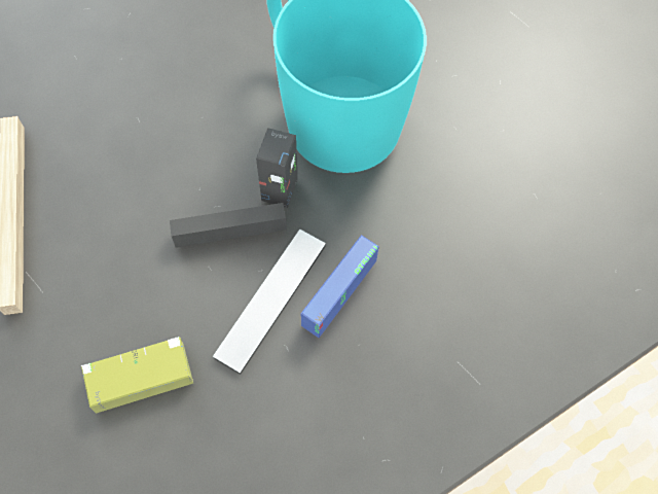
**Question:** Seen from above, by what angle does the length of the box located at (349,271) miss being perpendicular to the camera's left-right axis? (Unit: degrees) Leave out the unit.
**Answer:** 33

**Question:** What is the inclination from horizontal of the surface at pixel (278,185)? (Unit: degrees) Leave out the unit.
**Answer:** 90

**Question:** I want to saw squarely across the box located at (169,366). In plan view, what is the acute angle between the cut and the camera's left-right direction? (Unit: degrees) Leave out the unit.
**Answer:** 70

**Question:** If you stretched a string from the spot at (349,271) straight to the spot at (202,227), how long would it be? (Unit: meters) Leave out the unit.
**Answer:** 0.099

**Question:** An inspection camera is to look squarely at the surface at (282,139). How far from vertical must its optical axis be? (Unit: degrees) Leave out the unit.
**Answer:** 0

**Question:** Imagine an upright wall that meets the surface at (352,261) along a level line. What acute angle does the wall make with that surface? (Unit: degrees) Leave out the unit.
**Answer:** 90

